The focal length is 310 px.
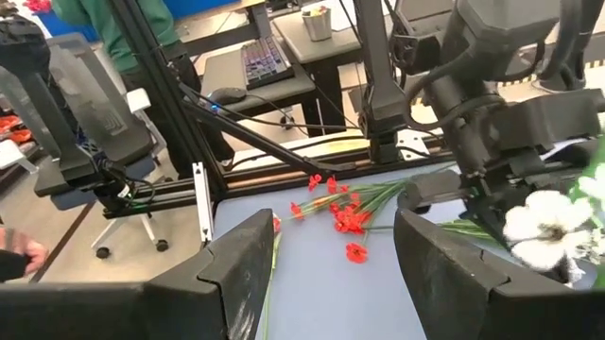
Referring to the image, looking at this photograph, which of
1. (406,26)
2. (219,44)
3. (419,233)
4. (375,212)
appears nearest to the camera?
(419,233)

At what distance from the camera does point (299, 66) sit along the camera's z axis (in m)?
0.953

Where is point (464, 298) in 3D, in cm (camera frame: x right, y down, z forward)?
(3.5, 2.8, 6.6)

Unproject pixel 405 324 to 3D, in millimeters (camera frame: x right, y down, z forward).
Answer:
(128, 198, 392)

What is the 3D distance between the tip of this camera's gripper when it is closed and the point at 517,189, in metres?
0.195

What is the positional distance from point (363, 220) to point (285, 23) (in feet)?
2.926

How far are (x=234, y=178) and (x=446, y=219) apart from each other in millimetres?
438

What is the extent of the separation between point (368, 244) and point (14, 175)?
3385 mm

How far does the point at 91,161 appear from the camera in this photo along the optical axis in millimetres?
591

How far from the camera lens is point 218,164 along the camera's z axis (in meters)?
0.644

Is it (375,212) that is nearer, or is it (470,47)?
(470,47)

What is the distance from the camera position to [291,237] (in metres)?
0.544

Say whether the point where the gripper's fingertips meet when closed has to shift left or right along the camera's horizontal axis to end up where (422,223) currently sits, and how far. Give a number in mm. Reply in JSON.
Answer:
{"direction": "right", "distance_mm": 24}

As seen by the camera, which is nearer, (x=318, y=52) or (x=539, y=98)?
(x=539, y=98)

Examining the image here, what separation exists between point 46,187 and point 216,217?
1090 mm

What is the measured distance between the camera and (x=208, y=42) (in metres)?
2.338

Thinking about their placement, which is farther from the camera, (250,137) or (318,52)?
(318,52)

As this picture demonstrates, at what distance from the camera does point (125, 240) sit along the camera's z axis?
178.3 centimetres

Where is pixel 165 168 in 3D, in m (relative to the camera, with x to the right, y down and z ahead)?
(-1.108, -0.024, 2.389)

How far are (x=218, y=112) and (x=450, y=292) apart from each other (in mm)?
539

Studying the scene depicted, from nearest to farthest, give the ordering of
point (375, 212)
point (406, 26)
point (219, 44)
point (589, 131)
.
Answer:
point (589, 131) < point (406, 26) < point (375, 212) < point (219, 44)

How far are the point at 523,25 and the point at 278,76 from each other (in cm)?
78.2

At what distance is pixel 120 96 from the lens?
5.881 ft

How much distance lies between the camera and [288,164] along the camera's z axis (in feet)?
2.006

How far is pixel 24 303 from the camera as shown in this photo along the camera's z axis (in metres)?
0.034

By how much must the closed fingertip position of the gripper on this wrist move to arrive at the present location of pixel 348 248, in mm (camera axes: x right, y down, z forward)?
(57, 107, 384)

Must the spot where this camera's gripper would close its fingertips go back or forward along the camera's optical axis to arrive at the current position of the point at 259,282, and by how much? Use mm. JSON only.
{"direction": "back", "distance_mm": 23}
